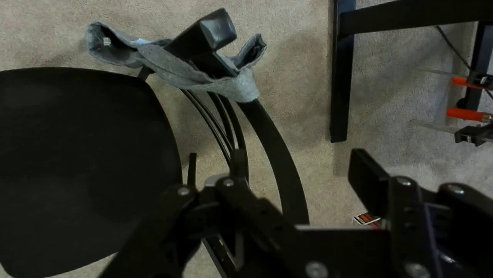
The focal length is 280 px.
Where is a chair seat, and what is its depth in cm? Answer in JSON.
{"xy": [89, 157], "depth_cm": 60.1}
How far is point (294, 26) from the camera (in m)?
1.138
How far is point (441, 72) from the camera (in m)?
1.369
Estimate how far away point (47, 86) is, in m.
0.561
